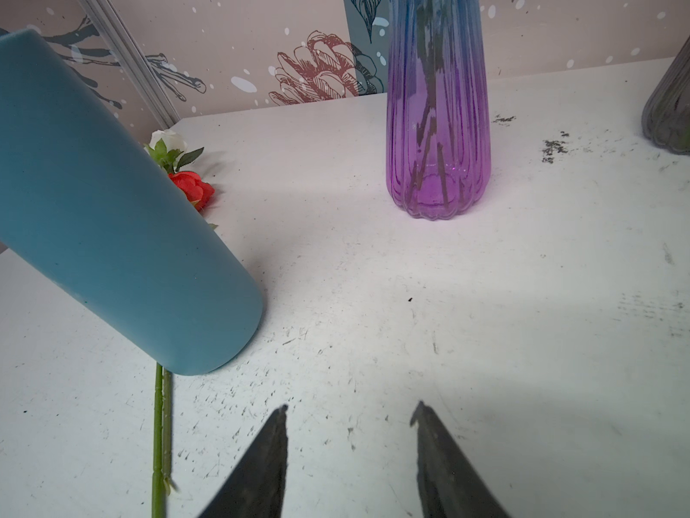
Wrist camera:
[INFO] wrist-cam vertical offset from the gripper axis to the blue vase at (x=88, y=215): up by 1.4 inches
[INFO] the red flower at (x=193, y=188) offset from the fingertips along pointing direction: 13.1 inches
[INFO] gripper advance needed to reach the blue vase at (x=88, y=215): 3.3 inches
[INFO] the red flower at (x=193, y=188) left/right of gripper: left
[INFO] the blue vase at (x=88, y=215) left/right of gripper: left
